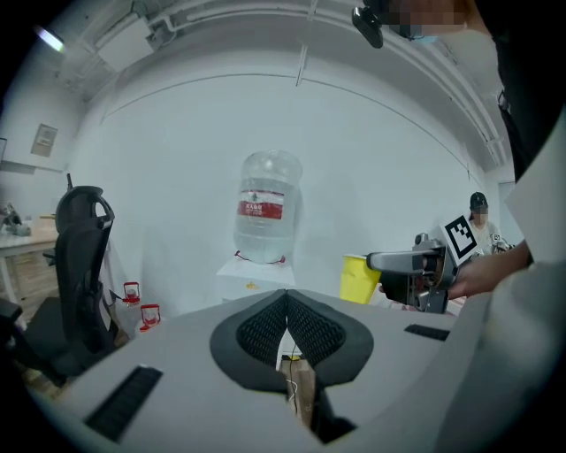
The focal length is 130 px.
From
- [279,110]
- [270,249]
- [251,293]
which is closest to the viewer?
[251,293]

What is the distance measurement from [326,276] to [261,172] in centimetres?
61.8

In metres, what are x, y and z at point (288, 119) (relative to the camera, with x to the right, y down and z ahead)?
(0.028, -0.615, 0.647)

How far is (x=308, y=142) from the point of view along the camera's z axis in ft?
2.16

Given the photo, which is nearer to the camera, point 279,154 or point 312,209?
point 279,154

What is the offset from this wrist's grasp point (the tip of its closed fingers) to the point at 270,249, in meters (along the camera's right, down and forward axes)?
(-0.057, 0.032, 0.360)

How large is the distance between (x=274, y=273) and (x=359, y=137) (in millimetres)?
893

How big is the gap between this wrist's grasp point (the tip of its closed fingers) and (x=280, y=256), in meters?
0.40

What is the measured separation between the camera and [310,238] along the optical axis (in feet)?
2.25

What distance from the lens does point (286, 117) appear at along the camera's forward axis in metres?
0.65

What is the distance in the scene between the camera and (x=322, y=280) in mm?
698

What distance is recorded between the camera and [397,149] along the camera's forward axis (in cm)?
68.0

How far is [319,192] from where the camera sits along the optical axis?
0.68 m

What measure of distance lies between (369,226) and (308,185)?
420 mm

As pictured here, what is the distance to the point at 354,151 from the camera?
0.67 metres

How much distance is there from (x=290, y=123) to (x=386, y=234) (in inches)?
34.09

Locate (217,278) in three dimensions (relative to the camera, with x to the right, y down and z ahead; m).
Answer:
(-0.225, 0.176, 0.407)

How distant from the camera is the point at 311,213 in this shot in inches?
26.79

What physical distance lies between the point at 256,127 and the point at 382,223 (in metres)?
0.92

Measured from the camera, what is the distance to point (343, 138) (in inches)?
26.18

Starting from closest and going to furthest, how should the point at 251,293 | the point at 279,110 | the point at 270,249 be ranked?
the point at 251,293 < the point at 270,249 < the point at 279,110

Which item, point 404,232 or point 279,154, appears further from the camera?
point 404,232

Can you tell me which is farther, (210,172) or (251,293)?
(210,172)

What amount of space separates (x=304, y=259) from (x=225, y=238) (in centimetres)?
42.8

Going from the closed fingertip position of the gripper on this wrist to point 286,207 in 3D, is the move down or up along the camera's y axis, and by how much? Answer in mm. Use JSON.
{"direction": "up", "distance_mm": 118}

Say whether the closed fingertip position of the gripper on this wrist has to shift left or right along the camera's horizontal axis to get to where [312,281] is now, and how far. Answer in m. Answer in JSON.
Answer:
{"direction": "right", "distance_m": 0.150}

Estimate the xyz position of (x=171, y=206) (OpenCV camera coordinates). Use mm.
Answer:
(-665, -115, 648)
